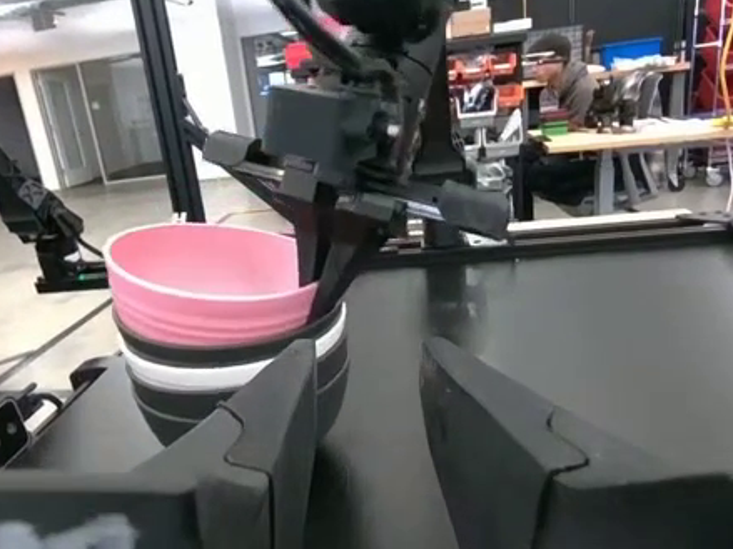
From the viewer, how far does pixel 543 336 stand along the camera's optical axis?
546mm

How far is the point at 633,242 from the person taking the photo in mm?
762

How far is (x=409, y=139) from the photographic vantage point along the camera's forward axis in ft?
0.889

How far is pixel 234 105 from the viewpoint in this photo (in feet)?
16.104

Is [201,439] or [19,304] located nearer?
[201,439]

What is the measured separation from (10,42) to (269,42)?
7.694 feet

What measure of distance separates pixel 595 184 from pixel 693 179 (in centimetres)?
139.6

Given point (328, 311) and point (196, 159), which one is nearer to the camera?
point (328, 311)

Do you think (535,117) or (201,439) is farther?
(535,117)

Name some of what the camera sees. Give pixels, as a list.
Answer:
- pink bowl [216,289]

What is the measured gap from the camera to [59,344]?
273.3cm

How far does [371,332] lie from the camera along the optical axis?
0.588 meters

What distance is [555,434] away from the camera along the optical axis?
69 millimetres

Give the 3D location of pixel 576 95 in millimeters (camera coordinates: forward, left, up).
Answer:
(2489, -927, 795)

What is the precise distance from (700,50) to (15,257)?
5471mm

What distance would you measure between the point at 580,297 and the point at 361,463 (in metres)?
0.356

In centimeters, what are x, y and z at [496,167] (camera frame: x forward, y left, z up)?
(229.3, -53.1, 44.2)

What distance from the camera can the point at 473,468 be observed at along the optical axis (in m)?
0.080
